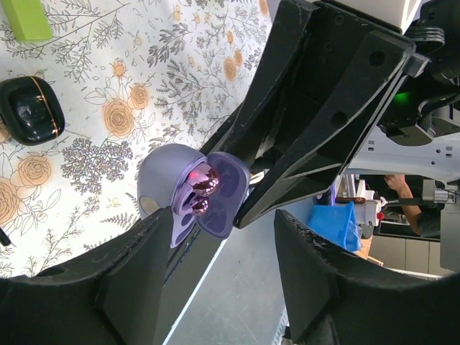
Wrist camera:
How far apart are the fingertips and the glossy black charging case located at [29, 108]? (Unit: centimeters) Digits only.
19.0
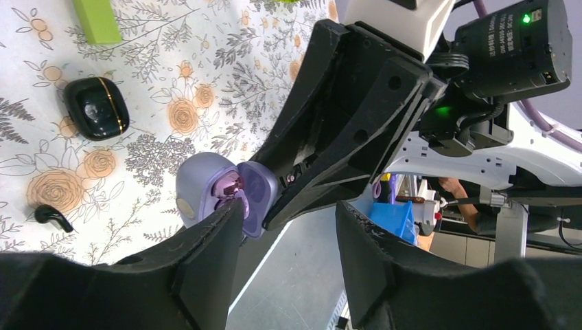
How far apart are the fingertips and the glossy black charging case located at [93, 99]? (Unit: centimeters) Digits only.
20.7
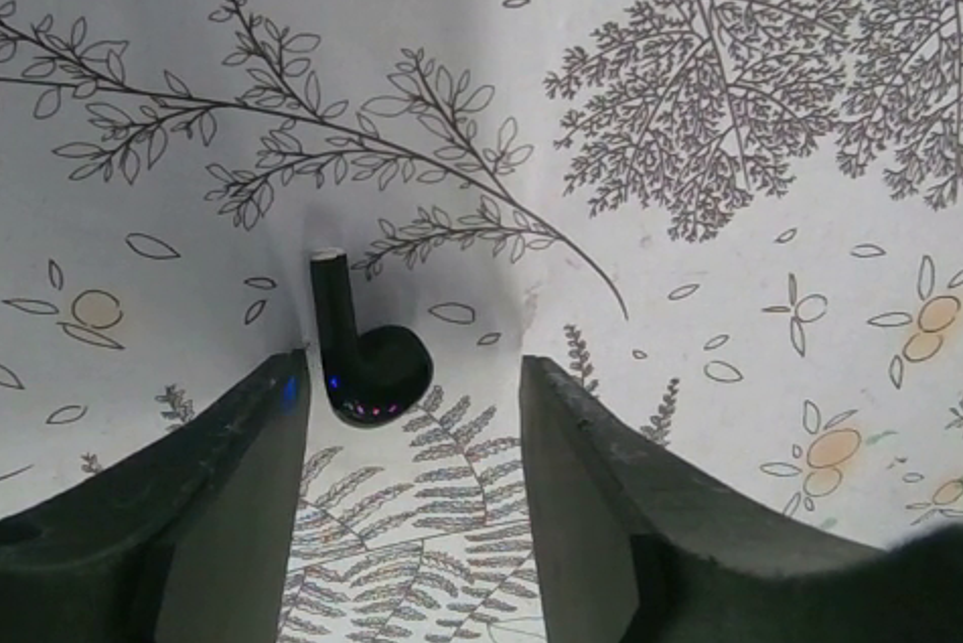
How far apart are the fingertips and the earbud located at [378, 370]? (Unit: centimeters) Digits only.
0.6
